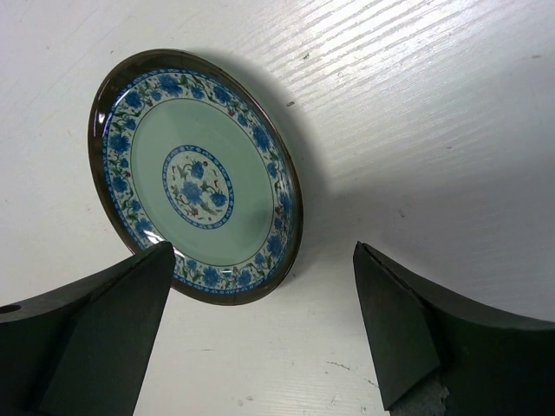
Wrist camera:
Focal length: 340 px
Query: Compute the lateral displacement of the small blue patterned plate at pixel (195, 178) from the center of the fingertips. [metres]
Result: left 0.043
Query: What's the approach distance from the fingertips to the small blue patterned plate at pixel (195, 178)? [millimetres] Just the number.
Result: 63
